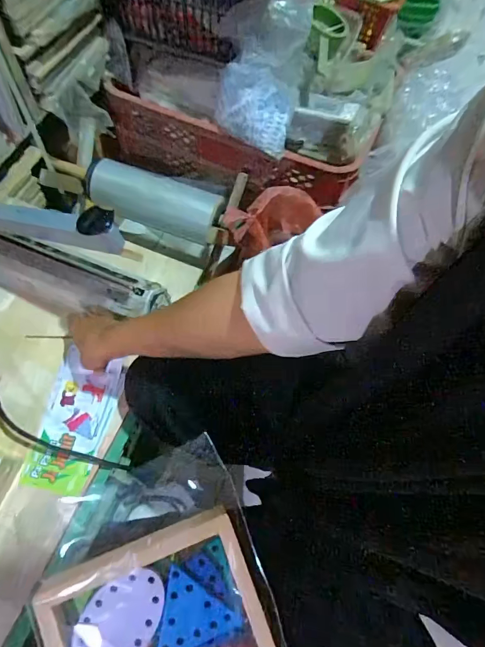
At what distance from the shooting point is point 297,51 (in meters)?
0.78

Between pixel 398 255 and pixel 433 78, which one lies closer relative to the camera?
pixel 398 255

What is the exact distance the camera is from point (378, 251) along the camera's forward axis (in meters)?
0.25

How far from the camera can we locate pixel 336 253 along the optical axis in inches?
10.82

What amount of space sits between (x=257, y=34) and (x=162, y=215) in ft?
1.21

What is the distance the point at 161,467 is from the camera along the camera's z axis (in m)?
0.64

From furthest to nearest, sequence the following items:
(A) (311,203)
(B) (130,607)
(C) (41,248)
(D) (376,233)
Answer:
(A) (311,203) → (C) (41,248) → (B) (130,607) → (D) (376,233)

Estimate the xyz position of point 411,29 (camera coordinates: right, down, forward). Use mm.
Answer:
(511, -894, 1286)

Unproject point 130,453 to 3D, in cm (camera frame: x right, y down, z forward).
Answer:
(-18.8, 21.8, 64.4)

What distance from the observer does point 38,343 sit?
60.3cm

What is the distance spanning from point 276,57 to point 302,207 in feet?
0.87

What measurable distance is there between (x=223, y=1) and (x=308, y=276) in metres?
0.76

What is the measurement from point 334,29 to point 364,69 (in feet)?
0.40

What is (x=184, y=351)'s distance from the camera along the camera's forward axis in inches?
16.77

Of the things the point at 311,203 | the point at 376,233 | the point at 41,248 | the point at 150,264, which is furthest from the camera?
the point at 311,203

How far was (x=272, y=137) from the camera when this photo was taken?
81.5 centimetres

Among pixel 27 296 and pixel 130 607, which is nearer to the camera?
pixel 130 607

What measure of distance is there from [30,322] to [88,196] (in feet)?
1.20

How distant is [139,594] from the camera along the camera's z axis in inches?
11.41

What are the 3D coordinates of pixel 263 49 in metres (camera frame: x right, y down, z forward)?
(0.036, -0.497, 0.752)

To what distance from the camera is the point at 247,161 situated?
889 millimetres

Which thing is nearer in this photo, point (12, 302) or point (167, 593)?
point (167, 593)

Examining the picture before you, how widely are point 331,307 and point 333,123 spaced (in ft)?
2.20
